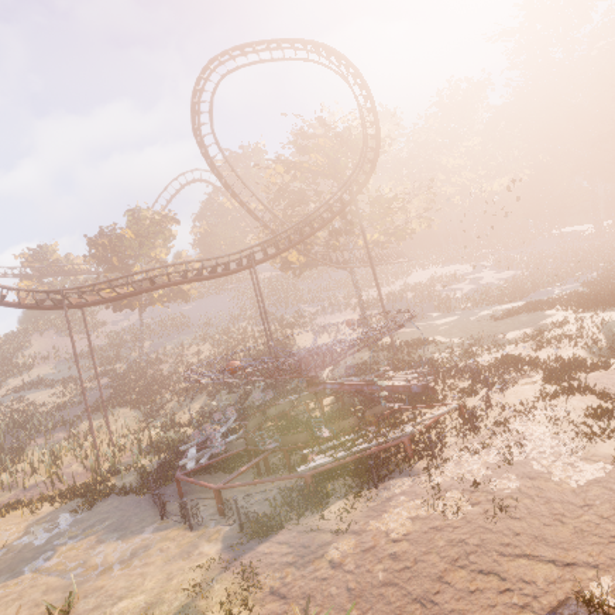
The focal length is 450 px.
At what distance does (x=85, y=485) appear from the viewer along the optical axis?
21.5 metres

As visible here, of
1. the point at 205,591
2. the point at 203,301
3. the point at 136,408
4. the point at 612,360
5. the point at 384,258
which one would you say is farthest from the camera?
the point at 203,301

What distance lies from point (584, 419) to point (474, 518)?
6193 mm

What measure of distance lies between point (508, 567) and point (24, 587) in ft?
42.9

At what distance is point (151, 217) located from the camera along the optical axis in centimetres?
4542

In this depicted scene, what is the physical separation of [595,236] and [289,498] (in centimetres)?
6849

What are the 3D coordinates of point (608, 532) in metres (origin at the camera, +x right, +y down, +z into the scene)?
(5.90, 4.35, 8.75)

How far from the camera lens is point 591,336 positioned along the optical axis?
20.7 metres

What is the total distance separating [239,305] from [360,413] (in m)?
50.1

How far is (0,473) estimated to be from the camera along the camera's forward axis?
2840 centimetres

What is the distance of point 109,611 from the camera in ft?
37.4

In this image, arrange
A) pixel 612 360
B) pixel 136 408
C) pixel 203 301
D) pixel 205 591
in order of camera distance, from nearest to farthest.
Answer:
pixel 205 591
pixel 612 360
pixel 136 408
pixel 203 301

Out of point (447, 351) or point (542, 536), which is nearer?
point (542, 536)

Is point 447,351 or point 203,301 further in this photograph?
point 203,301

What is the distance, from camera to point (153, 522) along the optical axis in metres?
16.2

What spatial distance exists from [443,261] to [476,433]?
57.1m

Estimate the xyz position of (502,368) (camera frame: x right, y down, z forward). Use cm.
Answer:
(920, 281, 2071)

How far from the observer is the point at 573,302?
2876 cm

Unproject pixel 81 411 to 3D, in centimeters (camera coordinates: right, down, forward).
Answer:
(-1747, 784, 3840)

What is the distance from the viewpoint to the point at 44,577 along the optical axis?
14.5 meters

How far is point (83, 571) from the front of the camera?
557 inches

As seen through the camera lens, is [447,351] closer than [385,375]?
No

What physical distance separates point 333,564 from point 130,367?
42709 mm
